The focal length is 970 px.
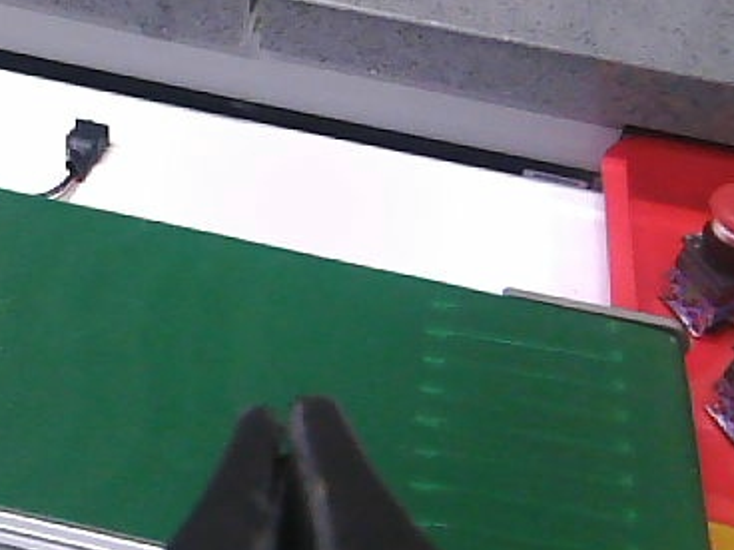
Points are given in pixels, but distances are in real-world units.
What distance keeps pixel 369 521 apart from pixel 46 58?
0.569 m

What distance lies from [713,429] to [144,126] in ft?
1.143

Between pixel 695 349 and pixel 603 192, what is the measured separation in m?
0.099

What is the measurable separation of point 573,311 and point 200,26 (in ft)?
0.877

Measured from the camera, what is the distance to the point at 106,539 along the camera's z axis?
322mm

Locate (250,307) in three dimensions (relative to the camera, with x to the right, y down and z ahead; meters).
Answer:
(-0.048, 0.013, 0.396)

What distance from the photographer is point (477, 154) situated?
1.950ft

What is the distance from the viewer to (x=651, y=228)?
22.48 inches

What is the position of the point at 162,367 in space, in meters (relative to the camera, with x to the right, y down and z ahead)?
(-0.078, 0.035, 0.370)

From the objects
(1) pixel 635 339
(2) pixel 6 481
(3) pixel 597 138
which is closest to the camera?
(2) pixel 6 481

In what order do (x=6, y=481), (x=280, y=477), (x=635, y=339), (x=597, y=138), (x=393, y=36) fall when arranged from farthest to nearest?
(x=597, y=138) > (x=393, y=36) > (x=635, y=339) > (x=6, y=481) > (x=280, y=477)

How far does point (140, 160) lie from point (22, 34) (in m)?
0.121

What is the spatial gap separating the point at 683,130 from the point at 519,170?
3.75 inches

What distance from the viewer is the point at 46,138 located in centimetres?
55.6

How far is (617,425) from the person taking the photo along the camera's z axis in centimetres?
38.2

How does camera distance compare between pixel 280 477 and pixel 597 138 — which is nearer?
pixel 280 477

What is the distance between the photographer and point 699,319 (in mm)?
508

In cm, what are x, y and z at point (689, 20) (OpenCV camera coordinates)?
(18.0, -14.3, 55.9)

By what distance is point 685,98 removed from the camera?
0.530 meters

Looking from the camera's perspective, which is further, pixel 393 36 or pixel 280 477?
pixel 393 36

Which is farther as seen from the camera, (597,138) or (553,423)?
(597,138)

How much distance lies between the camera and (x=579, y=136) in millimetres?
571

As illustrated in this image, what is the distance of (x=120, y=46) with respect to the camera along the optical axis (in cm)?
57.9
